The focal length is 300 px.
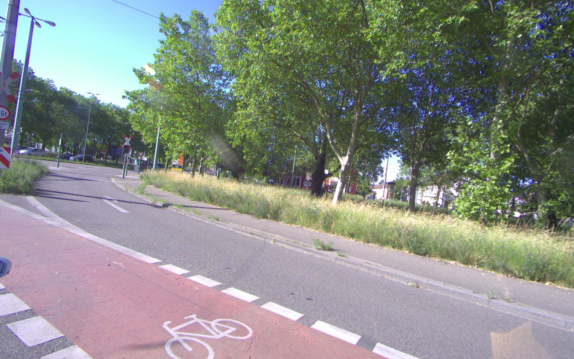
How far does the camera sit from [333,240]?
29.1ft

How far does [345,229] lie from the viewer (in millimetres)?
9443

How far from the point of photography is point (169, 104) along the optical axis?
78.1 ft

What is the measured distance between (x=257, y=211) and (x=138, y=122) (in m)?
36.3

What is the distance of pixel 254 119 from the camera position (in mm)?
16983

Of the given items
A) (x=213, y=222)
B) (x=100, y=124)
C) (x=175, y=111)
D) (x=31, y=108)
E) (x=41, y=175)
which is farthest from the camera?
(x=100, y=124)

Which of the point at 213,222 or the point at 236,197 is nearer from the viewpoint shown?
the point at 213,222

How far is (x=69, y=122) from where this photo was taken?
229 ft

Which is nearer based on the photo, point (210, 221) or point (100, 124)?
point (210, 221)

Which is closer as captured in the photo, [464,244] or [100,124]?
[464,244]

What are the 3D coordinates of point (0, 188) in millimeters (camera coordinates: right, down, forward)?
(-9916, 34, 10159)

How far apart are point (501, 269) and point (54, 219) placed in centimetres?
1085

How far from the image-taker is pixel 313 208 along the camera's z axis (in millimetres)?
10447

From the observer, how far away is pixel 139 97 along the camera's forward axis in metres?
22.9

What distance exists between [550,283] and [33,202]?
14.0 metres

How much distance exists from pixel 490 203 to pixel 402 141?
24.4 metres

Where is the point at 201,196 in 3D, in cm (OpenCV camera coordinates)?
(-453, 46, 1533)

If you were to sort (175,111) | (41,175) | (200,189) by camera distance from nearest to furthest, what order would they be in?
(200,189)
(41,175)
(175,111)

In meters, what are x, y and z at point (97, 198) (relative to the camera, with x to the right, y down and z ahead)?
(-8.14, 0.45, 12.56)

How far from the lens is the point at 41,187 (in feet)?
44.8

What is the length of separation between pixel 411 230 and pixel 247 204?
22.3 feet

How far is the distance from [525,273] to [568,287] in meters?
0.75

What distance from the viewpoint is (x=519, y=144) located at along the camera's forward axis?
21782 millimetres
